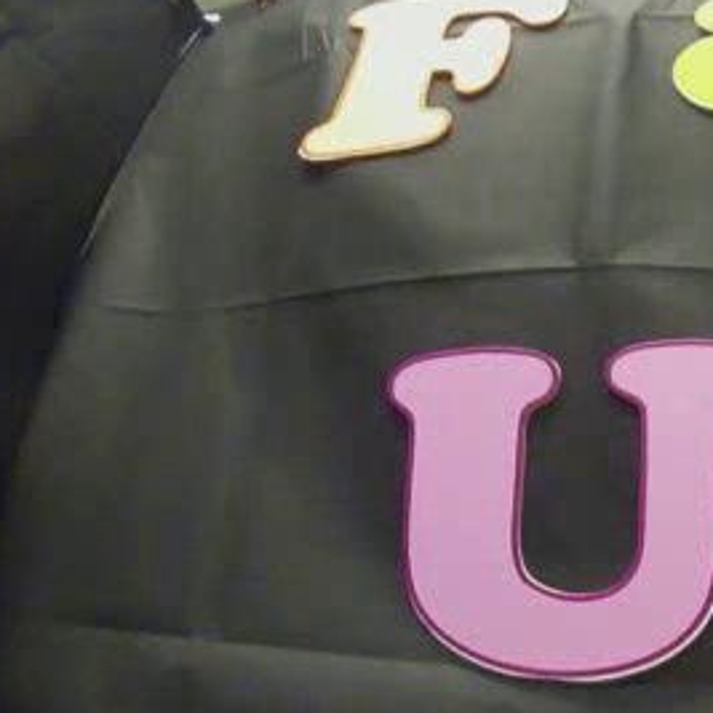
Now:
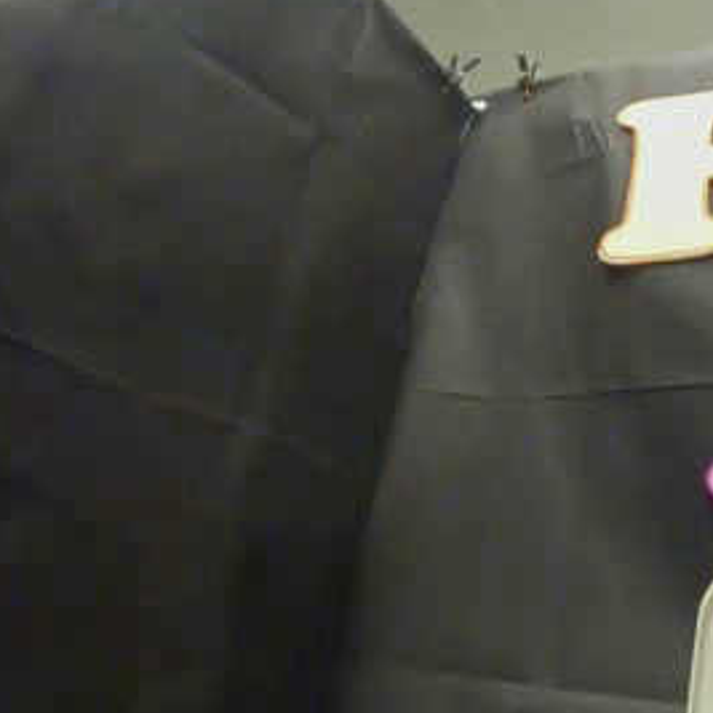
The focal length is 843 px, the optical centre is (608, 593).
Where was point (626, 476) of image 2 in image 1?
[307, 390]
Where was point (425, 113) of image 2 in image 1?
[145, 17]
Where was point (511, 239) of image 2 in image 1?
[215, 145]
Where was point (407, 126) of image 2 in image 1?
[117, 26]
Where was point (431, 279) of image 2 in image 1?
[119, 186]
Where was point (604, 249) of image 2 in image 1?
[307, 146]
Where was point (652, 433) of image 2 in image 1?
[337, 340]
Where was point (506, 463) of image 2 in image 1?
[167, 380]
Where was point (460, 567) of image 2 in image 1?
[112, 503]
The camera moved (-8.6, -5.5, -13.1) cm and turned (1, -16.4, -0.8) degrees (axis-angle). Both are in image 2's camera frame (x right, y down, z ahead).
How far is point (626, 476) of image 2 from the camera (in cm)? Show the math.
Match in image 1: (307, 390)
Lens distortion: too large to triangulate
Estimated depth ≈ 87.3 cm
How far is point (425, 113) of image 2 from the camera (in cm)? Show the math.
Match in image 1: (145, 17)
Lens distortion: too large to triangulate
Estimated depth ≈ 92.3 cm
